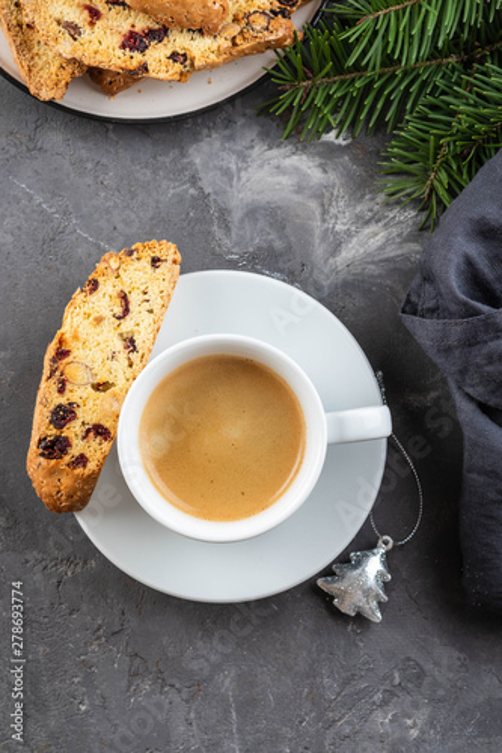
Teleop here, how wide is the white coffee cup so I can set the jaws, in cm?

8cm

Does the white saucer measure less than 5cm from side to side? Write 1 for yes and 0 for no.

0

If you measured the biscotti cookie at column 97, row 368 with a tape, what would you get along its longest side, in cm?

11cm

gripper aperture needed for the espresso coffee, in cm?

6cm

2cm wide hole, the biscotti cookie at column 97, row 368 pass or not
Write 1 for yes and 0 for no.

0

